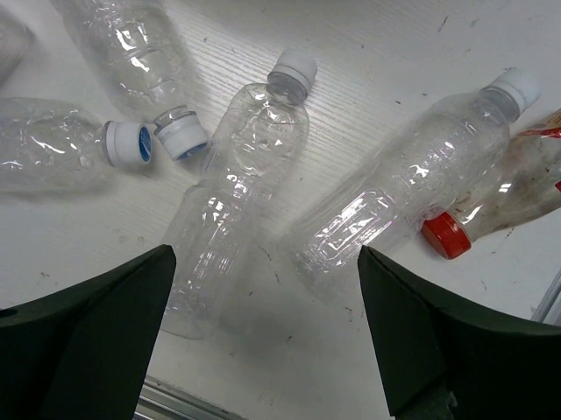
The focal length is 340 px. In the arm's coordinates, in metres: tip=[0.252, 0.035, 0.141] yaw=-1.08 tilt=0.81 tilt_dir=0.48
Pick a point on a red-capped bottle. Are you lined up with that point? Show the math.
Red-capped bottle: pixel (517, 175)
Going straight down, the gripper lands at: (270, 222)
Gap right in the image ≈ 0.176 m
Gap up in the image ≈ 0.039 m
Image right, in the arm's axes = (cos(yaw), sin(yaw)) = (cos(-1.08), sin(-1.08)) = (0.471, -0.882)
Image up, in the arm's axes = (-sin(yaw), cos(yaw)) = (0.882, 0.471)
Move = gap right · image right + gap up · image up = 0.176 · (0.471, -0.882) + 0.039 · (0.882, 0.471) = (0.117, -0.137) m
Target = tip + move = (0.252, 0.035) + (0.117, -0.137) = (0.369, -0.102) m
Length of the move = √(0.117² + (-0.137)²) = 0.180 m
Lined up (within 0.02 m)? 0.180 ≥ 0.02, so no
